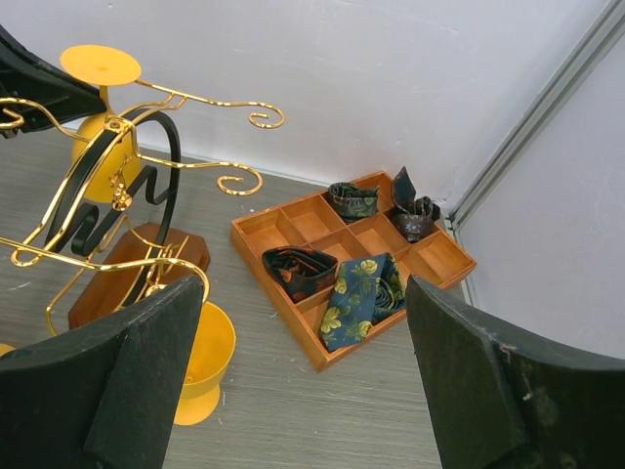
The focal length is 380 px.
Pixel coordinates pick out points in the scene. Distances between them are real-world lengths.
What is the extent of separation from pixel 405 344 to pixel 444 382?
509 mm

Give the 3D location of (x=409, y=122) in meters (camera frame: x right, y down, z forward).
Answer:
(0.185, -0.210, 0.692)

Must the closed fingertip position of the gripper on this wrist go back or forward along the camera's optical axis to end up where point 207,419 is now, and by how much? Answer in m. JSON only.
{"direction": "forward", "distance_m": 0.309}

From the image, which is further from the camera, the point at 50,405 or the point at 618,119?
the point at 618,119

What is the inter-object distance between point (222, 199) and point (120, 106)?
255 millimetres

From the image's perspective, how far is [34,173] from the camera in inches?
24.77

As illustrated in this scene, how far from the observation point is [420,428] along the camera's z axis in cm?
51.1

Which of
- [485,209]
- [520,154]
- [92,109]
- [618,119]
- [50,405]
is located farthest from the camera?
[485,209]

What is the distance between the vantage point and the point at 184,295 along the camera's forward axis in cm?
13.1

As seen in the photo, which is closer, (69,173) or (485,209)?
(69,173)

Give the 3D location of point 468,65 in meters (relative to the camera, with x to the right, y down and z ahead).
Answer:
(0.258, -0.277, 0.609)

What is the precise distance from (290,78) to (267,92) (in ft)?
0.16

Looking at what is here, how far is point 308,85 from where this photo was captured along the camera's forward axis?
2.130 ft

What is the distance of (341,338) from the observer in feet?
1.70

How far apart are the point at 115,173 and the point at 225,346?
19.4 cm

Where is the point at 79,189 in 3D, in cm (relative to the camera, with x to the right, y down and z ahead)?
(-17.2, -3.8, 28.7)

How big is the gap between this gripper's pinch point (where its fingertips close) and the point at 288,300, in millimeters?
391

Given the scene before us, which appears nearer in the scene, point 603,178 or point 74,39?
point 603,178

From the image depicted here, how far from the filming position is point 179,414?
45.2 cm

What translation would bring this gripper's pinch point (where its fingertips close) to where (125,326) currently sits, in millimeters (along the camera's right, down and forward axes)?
(-42, 3, -57)

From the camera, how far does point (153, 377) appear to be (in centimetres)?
10.6

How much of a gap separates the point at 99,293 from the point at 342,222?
0.38m

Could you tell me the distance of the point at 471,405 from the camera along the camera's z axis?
90mm

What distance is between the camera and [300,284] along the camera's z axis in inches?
21.15

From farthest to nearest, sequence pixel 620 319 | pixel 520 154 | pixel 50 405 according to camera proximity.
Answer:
pixel 520 154
pixel 620 319
pixel 50 405

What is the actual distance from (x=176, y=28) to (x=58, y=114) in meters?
0.28

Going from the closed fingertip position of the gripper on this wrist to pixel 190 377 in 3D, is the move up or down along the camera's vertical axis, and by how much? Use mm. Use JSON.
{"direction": "down", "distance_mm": 140}
